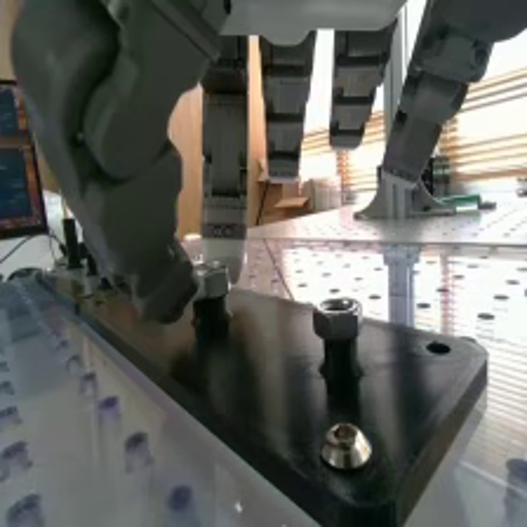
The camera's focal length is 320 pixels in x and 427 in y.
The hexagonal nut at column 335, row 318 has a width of 1.2 cm.
